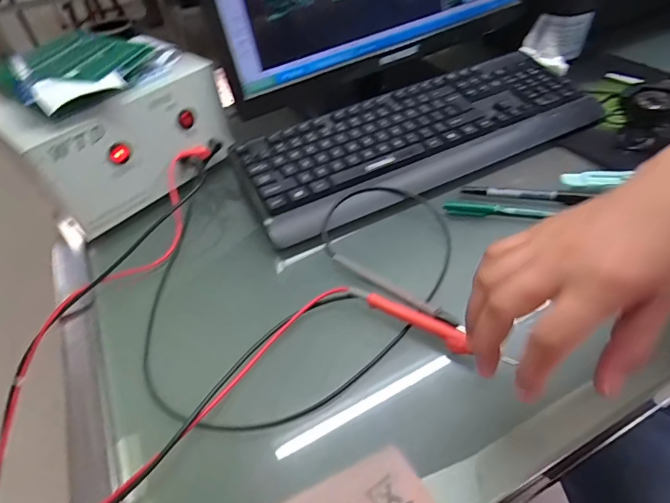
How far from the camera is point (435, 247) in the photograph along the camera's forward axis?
42.9 centimetres

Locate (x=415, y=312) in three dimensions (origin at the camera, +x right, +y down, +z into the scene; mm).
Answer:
(66, 50, 345)

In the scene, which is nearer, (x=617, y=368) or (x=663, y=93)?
(x=617, y=368)

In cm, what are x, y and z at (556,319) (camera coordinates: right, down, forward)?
(11.4, 3.5, 21.9)

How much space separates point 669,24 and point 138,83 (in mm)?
763

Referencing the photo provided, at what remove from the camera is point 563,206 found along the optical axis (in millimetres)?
430

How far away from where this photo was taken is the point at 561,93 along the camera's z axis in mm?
522

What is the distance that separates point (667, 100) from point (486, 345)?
1.353 feet

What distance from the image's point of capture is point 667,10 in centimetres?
62.1

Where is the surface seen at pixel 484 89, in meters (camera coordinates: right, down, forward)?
(0.187, -0.204, 0.532)

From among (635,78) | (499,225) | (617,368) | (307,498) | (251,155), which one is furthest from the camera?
(635,78)

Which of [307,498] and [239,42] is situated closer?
[307,498]

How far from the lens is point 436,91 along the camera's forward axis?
0.532 metres

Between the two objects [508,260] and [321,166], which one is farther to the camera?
[321,166]

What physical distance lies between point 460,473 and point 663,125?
1.461 ft

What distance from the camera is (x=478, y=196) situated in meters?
0.453

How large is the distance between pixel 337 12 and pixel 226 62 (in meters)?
0.285

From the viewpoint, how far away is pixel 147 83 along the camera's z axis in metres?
0.430

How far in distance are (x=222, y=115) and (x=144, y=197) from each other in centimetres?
13.1

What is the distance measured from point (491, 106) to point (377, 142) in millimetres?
158

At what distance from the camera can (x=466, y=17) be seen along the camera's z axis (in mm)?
564

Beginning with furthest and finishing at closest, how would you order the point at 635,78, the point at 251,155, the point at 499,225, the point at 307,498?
the point at 635,78
the point at 251,155
the point at 499,225
the point at 307,498

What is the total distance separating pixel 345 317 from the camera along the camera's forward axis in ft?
1.212
